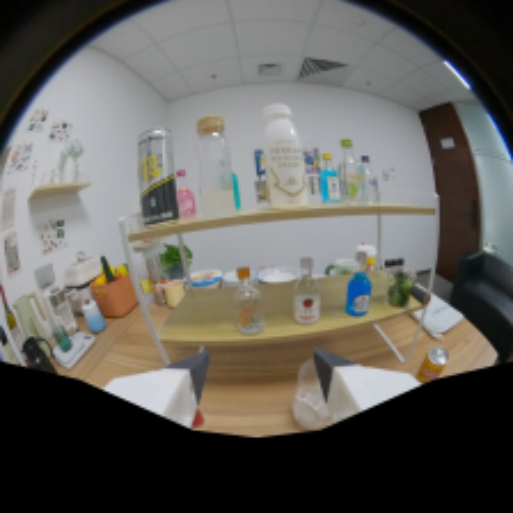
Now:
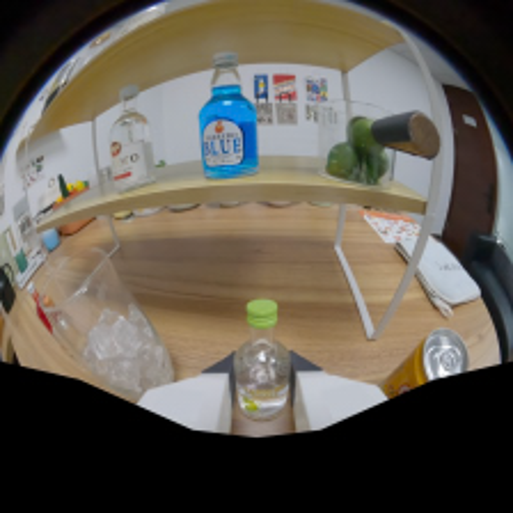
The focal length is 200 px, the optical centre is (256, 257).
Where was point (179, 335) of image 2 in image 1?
hidden
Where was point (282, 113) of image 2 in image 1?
hidden
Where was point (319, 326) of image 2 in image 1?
[379, 365]
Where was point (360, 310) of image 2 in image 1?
[394, 351]
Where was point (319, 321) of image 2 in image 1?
[378, 363]
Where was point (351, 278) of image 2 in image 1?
[386, 337]
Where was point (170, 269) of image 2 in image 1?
[276, 355]
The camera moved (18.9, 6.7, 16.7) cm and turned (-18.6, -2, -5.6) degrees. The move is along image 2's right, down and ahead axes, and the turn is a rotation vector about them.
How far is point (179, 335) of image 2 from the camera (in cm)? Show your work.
Match in image 1: hidden, so can't triangulate
Depth by eye ≈ 20.4 cm
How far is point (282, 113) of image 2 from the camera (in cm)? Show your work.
Match in image 1: hidden, so can't triangulate
Depth by eye ≈ 144.8 cm
